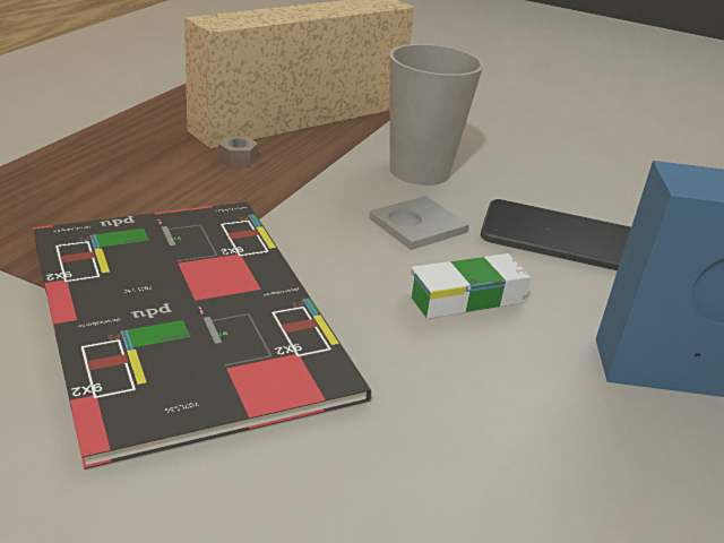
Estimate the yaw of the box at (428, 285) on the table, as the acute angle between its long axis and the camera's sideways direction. 22 deg
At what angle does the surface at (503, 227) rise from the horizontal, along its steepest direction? 0 deg
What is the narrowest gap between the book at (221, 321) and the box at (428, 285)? 8 cm
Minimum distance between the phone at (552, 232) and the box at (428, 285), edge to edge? 5 cm
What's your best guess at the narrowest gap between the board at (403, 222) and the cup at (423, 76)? 4 cm
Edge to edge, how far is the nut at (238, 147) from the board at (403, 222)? 14 cm
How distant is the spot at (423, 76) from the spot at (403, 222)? 13 cm
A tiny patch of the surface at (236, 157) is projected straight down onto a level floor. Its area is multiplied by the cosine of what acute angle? 90 deg
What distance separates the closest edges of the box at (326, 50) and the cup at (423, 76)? 9 cm
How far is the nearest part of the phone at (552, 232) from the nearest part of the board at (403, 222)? 1 cm
